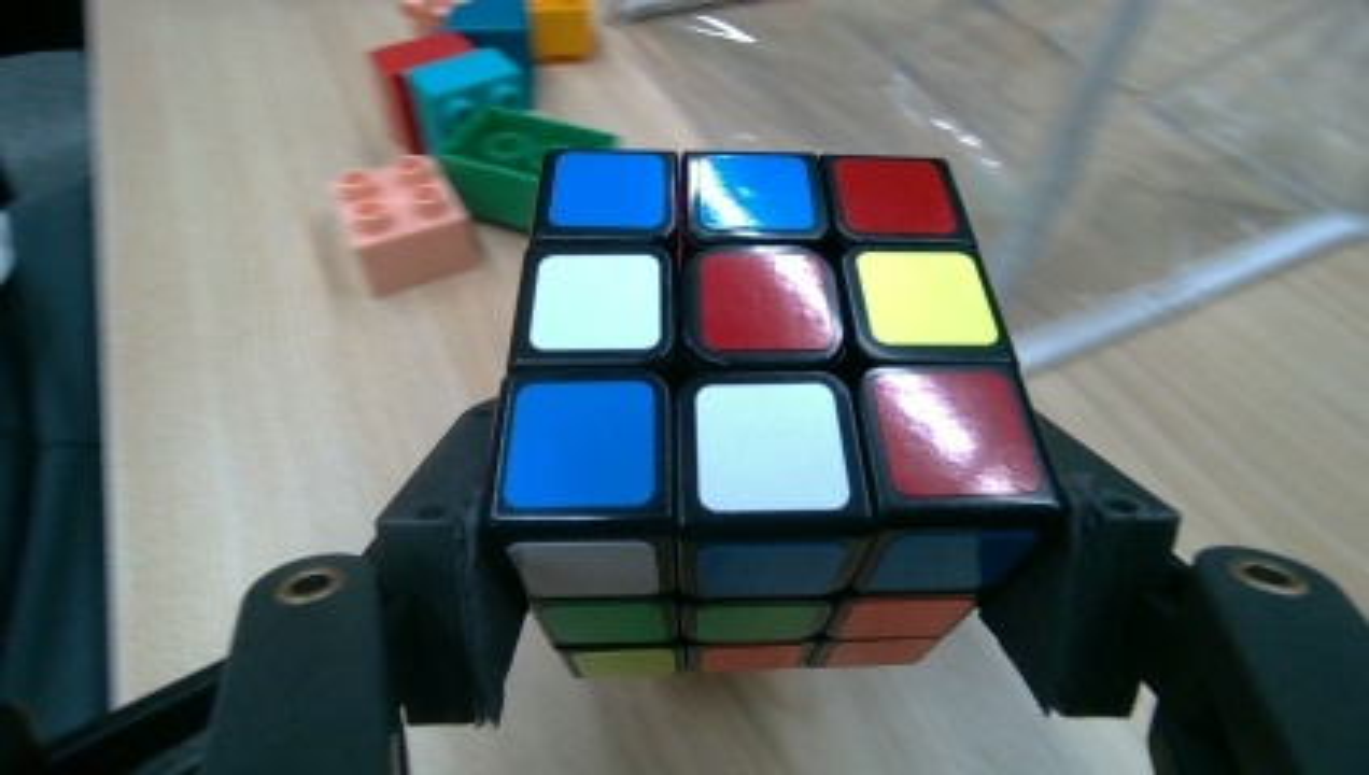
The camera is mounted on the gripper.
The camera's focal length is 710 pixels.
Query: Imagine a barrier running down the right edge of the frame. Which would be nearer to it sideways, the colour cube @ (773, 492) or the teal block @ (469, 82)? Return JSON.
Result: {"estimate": "the colour cube"}
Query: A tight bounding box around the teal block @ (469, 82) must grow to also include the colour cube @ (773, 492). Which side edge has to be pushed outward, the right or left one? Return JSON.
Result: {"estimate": "right"}
